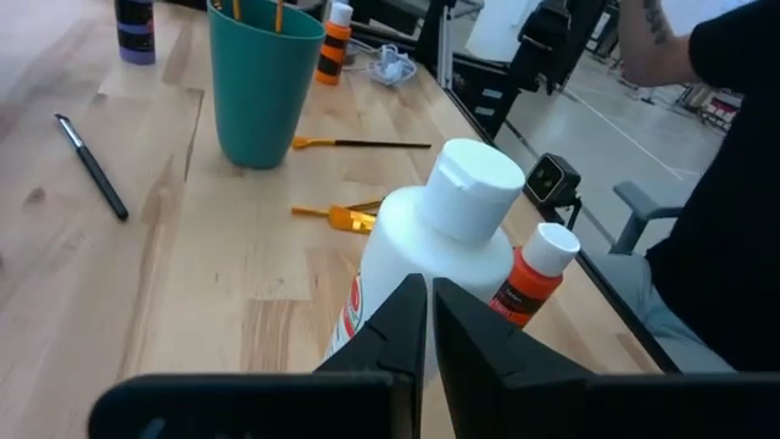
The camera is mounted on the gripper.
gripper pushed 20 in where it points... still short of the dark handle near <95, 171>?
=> no
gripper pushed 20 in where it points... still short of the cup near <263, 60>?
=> no
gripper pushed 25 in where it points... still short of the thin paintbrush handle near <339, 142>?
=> no
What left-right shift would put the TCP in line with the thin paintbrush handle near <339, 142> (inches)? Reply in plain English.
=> Taken left-right from the claw, the thin paintbrush handle near <339, 142> is located 2.7 in left.
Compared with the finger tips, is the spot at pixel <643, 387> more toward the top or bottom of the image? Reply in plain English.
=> The spot at pixel <643, 387> is closer to the bottom edge than the finger tips.
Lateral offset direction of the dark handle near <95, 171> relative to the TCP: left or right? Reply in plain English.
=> Relative to the end effector, the dark handle near <95, 171> falls on the left.
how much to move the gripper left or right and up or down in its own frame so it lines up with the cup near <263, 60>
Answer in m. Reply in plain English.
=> The sideways and vertical offset from the gripper's axis to the cup near <263, 60> is 0.104 m left and 0.069 m up.
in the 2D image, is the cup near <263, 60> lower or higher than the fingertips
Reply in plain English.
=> The cup near <263, 60> is higher in the 2D image.
